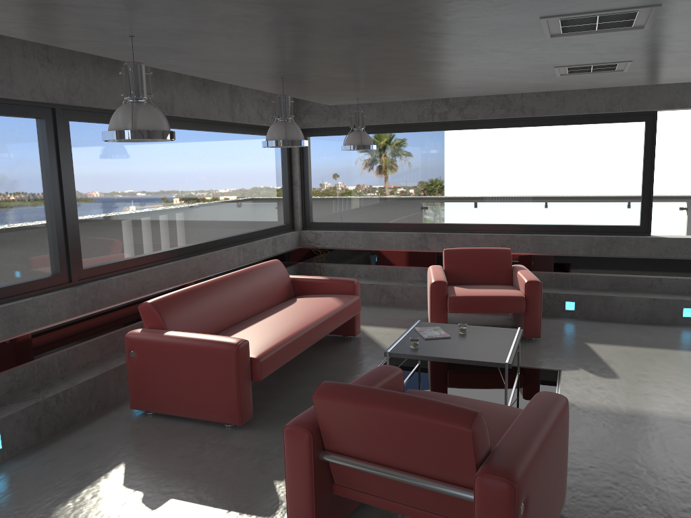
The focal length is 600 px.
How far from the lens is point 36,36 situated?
3224mm

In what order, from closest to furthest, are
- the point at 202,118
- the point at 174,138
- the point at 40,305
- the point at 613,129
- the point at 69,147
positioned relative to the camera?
1. the point at 174,138
2. the point at 40,305
3. the point at 69,147
4. the point at 202,118
5. the point at 613,129

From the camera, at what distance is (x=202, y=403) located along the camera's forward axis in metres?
4.47

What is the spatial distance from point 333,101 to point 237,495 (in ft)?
15.2

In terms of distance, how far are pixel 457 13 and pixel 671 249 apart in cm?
548

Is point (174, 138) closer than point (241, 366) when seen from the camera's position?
Yes

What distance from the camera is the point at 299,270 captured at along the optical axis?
8972mm

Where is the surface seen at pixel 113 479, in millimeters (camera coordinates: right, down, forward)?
(-1462, 1386, 3765)

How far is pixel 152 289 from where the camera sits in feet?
19.2

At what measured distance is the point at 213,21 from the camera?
9.78ft

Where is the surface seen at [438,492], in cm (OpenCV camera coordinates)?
(41, 103, 263)

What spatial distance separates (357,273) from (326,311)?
9.65ft

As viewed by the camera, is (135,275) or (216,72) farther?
(135,275)

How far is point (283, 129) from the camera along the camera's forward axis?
4.86 m

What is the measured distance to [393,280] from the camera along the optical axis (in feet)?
27.4

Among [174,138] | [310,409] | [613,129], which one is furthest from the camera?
[613,129]

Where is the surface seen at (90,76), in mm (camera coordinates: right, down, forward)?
(-2150, -1536, 5037)

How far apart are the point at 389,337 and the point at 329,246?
96.3 inches

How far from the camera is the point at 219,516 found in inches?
131

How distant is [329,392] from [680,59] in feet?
12.4

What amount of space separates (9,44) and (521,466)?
4.37 meters

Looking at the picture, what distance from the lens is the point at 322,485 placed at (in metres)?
2.98

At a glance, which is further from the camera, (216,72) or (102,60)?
(102,60)
